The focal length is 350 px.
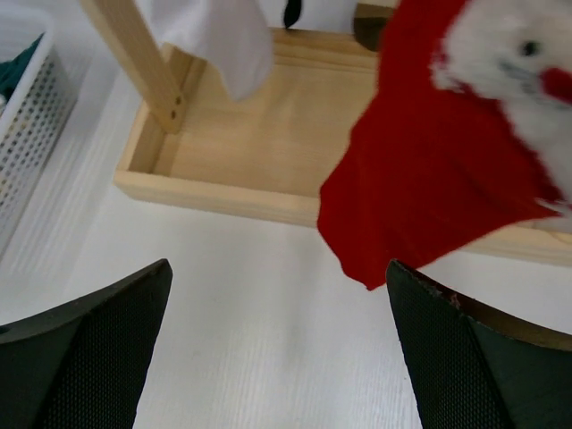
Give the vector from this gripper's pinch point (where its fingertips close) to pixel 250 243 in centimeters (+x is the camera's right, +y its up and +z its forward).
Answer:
(-3.6, -0.9, 24.6)

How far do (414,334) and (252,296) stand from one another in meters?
0.271

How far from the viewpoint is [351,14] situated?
50.4 cm

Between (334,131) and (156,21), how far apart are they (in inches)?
9.35

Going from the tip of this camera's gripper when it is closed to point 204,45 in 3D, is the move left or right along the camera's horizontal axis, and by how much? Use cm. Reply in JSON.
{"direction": "left", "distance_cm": 6.0}

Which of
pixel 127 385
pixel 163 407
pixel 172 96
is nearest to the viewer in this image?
pixel 127 385

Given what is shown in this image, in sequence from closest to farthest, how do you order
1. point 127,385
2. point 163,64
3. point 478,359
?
point 478,359, point 127,385, point 163,64

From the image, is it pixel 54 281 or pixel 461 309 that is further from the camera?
pixel 54 281

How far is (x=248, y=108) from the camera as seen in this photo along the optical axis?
0.453 m

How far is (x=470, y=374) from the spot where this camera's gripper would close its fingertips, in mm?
83

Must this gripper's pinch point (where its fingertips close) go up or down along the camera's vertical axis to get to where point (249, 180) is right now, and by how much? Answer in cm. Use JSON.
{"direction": "up", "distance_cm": 6.5}

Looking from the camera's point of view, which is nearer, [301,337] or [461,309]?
[461,309]

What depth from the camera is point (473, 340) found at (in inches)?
3.25

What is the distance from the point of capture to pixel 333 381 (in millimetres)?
341

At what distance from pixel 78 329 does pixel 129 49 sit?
31.6 centimetres

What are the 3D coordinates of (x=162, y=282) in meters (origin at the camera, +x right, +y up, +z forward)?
(-0.049, -0.026, 0.138)

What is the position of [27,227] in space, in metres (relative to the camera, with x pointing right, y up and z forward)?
(-0.315, -0.012, 0.422)

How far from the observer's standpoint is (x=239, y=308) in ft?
1.218

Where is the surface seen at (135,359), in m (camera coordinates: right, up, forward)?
(-0.049, -0.046, 0.113)

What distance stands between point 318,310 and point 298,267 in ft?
0.163

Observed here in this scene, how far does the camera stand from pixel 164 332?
0.368 metres

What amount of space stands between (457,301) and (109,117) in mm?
496

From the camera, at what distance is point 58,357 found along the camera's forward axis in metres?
0.075

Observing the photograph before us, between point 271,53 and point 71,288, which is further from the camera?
point 71,288

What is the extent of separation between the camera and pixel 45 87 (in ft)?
1.320

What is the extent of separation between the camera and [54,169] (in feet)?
1.470

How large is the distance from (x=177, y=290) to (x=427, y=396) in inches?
12.58
